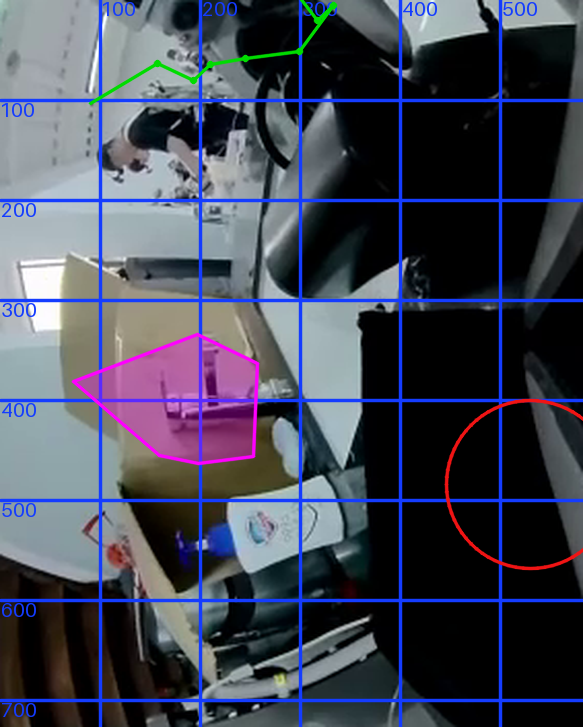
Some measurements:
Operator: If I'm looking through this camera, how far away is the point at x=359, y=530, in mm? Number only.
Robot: 300
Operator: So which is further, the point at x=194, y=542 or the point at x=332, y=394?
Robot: point at x=332, y=394
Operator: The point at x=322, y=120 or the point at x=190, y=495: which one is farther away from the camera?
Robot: point at x=190, y=495
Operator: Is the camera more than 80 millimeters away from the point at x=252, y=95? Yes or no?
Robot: yes
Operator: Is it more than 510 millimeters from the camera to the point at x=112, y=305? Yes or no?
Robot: yes
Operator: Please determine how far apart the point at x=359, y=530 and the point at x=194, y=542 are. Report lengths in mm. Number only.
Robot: 168
